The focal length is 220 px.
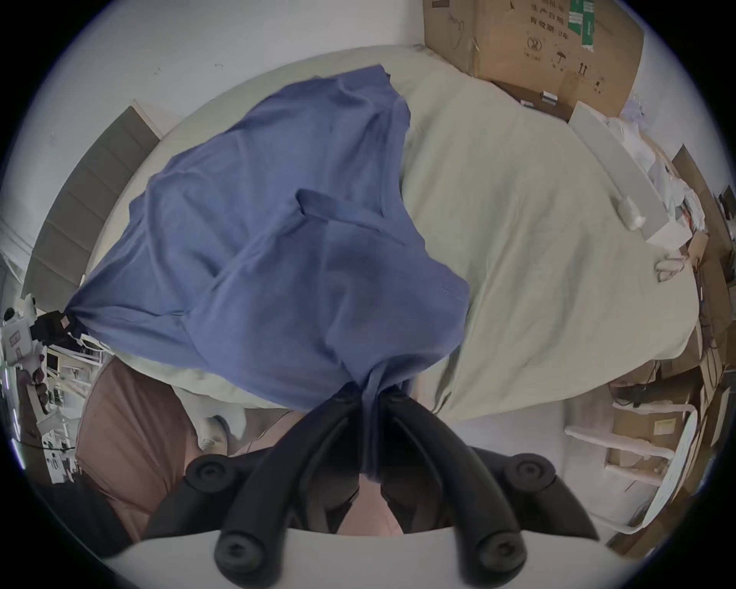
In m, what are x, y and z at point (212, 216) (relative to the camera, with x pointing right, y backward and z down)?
(-0.161, -0.178, -0.081)

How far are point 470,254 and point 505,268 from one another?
29 mm

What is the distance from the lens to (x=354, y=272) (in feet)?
0.468

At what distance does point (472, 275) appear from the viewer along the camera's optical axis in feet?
0.454

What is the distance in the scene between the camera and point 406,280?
14.0 cm

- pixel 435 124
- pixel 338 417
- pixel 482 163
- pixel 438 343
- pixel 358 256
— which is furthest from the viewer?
pixel 435 124

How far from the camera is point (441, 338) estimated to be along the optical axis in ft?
0.416

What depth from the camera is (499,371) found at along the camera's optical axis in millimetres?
125

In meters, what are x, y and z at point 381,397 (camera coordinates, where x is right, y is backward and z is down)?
(0.006, -0.091, 0.046)

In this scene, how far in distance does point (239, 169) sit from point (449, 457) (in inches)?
11.41

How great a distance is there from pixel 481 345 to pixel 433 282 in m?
0.053

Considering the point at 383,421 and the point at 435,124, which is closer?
the point at 383,421

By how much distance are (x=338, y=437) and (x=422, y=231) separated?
0.140 metres

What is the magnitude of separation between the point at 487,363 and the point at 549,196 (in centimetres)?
17.6

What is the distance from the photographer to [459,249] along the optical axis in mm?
145

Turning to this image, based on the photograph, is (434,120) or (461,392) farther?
(434,120)

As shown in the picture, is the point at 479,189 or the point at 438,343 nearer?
the point at 438,343

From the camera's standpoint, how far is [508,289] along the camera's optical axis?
0.132 m

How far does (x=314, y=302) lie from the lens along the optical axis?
143 mm

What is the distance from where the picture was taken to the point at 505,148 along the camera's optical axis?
0.178 meters

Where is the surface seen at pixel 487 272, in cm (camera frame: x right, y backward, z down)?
(8.3, -13.7, -1.6)

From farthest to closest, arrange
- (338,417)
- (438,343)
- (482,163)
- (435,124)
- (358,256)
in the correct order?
1. (435,124)
2. (482,163)
3. (358,256)
4. (438,343)
5. (338,417)

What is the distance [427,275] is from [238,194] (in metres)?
0.197
